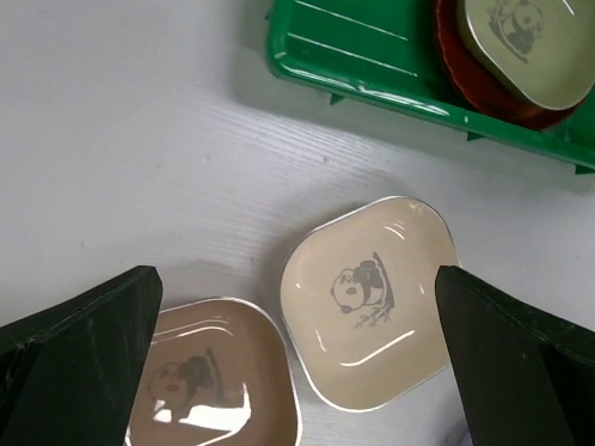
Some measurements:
Give me the range from the camera to the pinkish-brown plate at (x=197, y=410). Tell me briefly.
Approximately 33.4 cm.

distance from camera to the cream plate at (x=370, y=303)? Tell me briefly.
The depth is 37.1 cm.

Would you say the spot at pixel (x=185, y=445) is behind the spot at pixel (x=270, y=40), depth-wise, from the camera's view?
Yes.

What's the depth to the spot at pixel (x=522, y=297)? Tell me briefly.
Maybe 41.7 cm.

Is the separation between the spot at pixel (x=295, y=380) and the camera under 50 cm?
Yes.

From the spot at pixel (x=295, y=380), how far is the pinkish-brown plate at (x=197, y=410)? Tell me briefly.
My estimate is 7.4 cm.

How far into the scene is the spot at pixel (x=197, y=187), counting from the camera? Tell me briefly.
Close to 32.9 cm.

